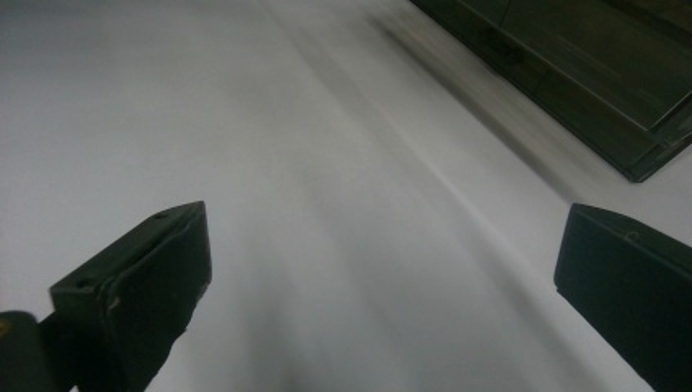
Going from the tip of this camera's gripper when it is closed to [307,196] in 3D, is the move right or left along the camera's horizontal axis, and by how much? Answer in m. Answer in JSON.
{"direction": "left", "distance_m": 0.027}

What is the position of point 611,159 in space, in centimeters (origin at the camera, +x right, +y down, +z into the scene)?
(15.3, -2.1, 20.3)

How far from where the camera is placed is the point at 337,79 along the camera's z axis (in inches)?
9.02

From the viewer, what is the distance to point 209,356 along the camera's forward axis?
131 mm

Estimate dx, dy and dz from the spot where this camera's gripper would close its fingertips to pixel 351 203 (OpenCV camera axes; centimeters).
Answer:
(-0.6, -0.3, 6.2)

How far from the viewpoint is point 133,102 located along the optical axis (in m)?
0.20

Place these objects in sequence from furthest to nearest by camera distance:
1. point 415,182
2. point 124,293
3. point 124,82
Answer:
point 124,82, point 415,182, point 124,293

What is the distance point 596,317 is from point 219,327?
122 millimetres

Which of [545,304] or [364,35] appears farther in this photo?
[364,35]

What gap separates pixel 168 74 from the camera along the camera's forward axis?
0.22m

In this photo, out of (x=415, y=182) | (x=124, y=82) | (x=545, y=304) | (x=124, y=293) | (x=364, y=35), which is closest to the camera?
(x=124, y=293)

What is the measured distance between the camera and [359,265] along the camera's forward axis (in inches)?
6.15

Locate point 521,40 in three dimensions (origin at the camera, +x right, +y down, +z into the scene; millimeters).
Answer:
(75, -66, 150)

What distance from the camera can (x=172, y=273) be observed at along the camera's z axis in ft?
0.24

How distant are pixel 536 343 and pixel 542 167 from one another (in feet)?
0.33

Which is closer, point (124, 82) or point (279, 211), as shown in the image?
point (279, 211)

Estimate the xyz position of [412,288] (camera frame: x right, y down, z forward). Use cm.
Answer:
(2.9, 4.0, 15.2)

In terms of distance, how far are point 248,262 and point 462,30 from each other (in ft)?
0.74

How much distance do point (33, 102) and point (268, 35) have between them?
0.477ft

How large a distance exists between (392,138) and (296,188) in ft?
0.21

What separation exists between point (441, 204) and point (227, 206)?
10.5cm

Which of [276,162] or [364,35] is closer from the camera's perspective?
[276,162]

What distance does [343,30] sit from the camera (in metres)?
0.26

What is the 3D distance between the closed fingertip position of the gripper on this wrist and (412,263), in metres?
0.06

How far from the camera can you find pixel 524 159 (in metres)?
0.20

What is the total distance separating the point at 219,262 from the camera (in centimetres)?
15.2

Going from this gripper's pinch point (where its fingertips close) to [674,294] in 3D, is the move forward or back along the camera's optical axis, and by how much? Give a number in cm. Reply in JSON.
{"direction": "back", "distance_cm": 5.5}
